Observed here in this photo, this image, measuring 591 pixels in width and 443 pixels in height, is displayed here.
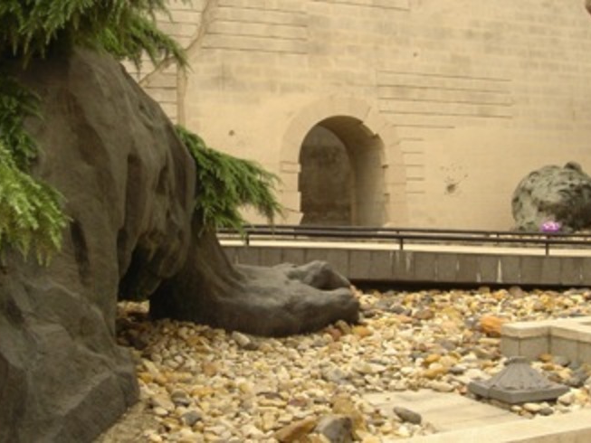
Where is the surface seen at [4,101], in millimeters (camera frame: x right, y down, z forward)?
(-1226, -504, 3363)

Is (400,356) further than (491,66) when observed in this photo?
No

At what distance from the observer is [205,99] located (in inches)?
478

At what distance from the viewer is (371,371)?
4973mm

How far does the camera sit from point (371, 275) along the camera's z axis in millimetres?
8044

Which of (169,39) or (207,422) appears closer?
(207,422)

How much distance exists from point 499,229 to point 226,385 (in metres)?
10.6

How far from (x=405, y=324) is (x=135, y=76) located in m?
6.56

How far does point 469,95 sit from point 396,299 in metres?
7.29

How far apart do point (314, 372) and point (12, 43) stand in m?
2.54

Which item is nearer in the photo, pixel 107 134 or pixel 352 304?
pixel 107 134

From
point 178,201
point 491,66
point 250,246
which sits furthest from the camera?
point 491,66

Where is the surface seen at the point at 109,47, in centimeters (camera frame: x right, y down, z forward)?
(-106, -99, 455)

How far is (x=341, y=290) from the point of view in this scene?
19.9 ft

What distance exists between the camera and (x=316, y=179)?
1860cm

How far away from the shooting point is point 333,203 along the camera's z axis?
61.3 feet

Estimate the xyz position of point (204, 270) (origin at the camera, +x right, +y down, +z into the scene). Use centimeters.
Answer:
(-59, 32, 519)

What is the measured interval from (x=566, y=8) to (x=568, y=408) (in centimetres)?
1196

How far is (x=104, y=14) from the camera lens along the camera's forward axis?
3.40m

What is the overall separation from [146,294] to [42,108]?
1614mm

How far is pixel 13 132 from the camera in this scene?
3285 mm

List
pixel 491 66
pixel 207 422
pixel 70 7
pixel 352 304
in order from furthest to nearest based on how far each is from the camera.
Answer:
pixel 491 66 > pixel 352 304 > pixel 207 422 > pixel 70 7

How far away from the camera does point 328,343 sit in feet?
18.2
